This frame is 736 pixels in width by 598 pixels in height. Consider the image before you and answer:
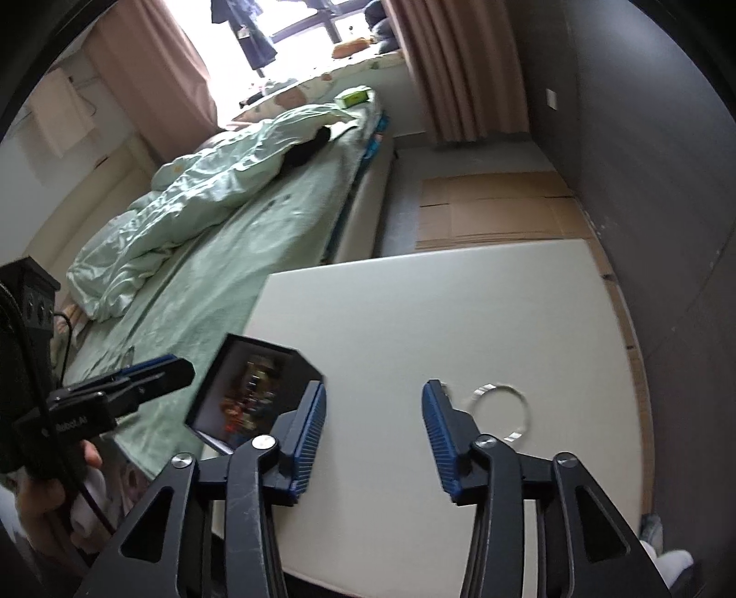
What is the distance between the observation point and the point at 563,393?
0.619 feet

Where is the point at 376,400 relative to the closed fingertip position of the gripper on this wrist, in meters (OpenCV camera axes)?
(0.003, 0.039, 0.120)

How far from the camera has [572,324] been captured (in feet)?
0.709

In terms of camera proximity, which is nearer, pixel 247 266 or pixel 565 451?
pixel 565 451

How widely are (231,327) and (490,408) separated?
0.358 m

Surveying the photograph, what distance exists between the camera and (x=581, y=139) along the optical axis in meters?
0.653

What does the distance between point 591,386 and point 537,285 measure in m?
0.118

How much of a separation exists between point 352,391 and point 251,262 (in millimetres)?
328

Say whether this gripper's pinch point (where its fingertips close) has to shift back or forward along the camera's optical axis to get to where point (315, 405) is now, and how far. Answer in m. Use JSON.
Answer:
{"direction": "back", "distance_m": 0.033}

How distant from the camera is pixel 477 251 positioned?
0.306 metres

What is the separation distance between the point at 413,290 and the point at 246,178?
62.6 cm

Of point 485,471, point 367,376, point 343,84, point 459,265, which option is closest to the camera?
point 485,471

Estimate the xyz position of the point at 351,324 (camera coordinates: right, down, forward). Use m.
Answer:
(-0.022, 0.008, 0.309)

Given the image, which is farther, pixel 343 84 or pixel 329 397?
pixel 343 84

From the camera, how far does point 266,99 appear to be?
1.339 metres

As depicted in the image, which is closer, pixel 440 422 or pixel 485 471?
pixel 485 471

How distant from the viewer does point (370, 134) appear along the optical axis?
96.1 centimetres

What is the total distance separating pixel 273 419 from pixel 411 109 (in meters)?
1.727

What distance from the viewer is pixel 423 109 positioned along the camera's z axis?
1.206 meters

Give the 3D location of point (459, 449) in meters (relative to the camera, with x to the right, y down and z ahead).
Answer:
(0.025, 0.038, 0.073)

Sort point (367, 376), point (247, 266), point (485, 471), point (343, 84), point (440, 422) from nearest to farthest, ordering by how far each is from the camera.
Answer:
1. point (485, 471)
2. point (440, 422)
3. point (367, 376)
4. point (247, 266)
5. point (343, 84)

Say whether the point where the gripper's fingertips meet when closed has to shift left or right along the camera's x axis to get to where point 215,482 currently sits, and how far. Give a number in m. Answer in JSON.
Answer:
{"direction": "left", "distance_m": 0.045}

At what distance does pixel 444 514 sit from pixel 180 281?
673 mm

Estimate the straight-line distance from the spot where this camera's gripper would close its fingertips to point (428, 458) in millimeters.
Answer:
115

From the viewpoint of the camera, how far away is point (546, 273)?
25.6cm

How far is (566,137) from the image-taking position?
2.553 ft

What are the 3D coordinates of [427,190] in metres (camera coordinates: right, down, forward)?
(0.260, -0.589, 1.206)
